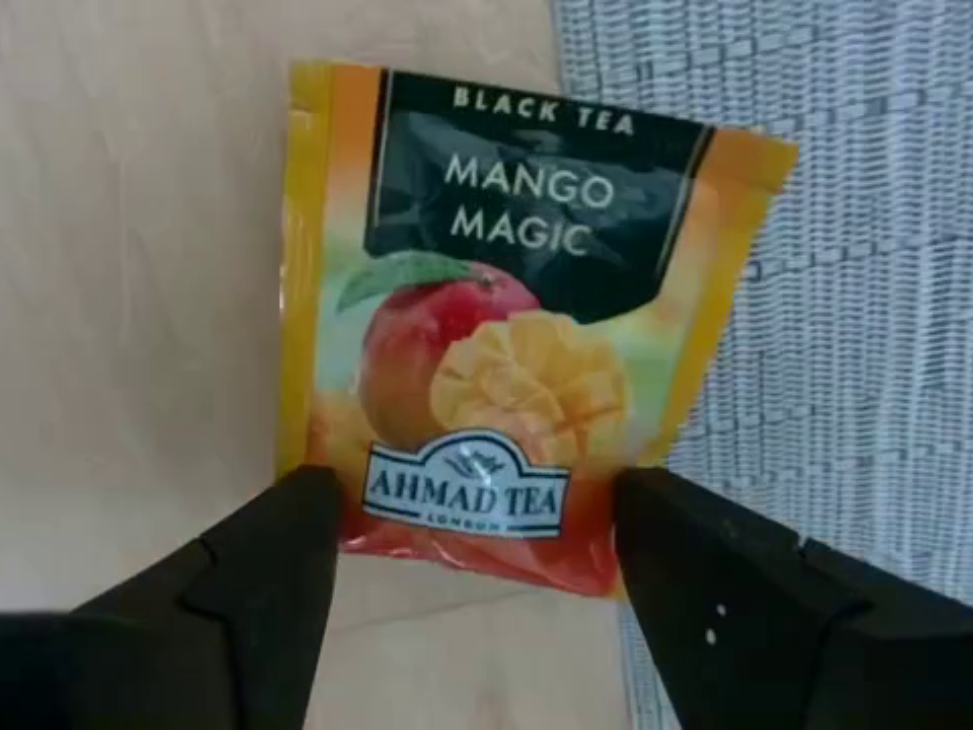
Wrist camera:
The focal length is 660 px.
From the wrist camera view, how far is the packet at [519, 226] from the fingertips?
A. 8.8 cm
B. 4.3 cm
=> B
